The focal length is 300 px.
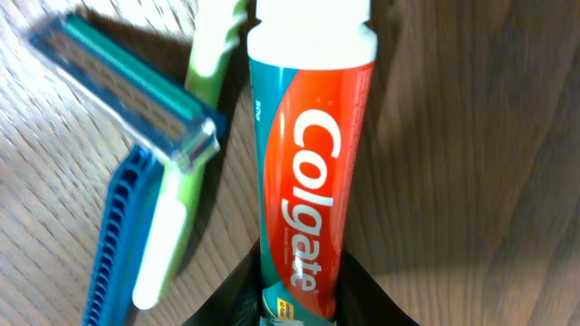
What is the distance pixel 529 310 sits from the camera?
0.106 meters

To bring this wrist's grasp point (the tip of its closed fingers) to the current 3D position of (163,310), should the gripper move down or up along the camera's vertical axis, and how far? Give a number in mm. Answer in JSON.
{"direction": "down", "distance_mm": 20}

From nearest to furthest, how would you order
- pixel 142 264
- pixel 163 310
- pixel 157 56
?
1. pixel 157 56
2. pixel 142 264
3. pixel 163 310

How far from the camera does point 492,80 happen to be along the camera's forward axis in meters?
0.066

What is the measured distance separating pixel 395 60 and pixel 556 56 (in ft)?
0.114

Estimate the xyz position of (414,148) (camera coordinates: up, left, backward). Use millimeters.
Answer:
(4, -31, -74)

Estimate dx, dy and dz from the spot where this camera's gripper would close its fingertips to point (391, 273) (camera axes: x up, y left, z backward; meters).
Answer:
(-0.003, -0.033, -0.001)

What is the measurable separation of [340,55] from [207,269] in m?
0.080

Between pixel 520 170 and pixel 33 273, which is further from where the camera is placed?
pixel 33 273

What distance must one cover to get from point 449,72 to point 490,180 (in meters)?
0.034

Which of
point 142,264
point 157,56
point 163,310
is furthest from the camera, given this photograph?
point 163,310

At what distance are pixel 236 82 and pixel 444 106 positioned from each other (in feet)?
0.160

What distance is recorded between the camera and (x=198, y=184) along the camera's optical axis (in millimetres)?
71

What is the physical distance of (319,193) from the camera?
0.058 m

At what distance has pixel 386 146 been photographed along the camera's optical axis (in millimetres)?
74

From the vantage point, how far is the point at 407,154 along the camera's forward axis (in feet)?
0.246

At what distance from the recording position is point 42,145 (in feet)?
0.243

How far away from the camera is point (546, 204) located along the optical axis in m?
0.083

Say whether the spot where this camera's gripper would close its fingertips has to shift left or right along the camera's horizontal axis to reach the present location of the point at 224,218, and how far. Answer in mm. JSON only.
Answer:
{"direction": "left", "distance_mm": 19}

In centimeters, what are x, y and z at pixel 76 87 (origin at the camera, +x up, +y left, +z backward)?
(1.5, 4.2, -5.7)

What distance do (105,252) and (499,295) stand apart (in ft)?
0.424

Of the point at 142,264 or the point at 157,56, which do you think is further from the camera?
the point at 142,264

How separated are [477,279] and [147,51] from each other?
118 millimetres

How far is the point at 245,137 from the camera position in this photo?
73 mm

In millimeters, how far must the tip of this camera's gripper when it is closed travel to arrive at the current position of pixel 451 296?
59

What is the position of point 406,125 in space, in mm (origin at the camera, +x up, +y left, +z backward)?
(9, -28, -71)

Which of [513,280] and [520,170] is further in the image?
[513,280]
